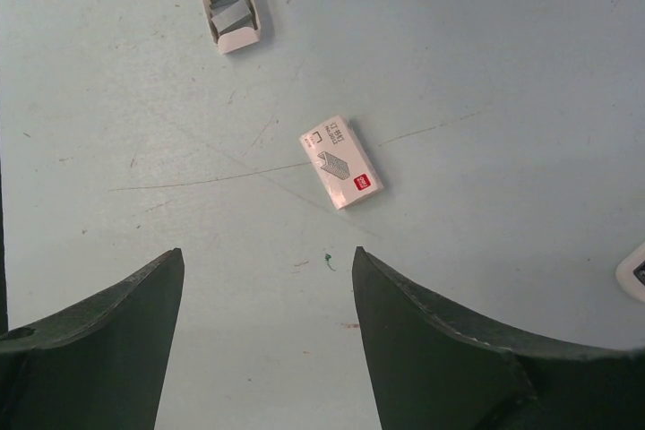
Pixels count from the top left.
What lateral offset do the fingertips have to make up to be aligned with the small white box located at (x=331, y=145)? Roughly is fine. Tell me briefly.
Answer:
Roughly 4 cm right.
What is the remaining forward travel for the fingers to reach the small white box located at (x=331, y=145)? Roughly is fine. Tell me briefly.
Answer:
That'd be 11 cm.
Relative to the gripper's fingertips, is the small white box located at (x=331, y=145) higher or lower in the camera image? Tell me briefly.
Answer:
The small white box located at (x=331, y=145) is higher in the camera image.
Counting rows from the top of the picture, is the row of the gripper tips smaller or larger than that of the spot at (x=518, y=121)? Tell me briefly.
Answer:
The row number is larger for the gripper tips.
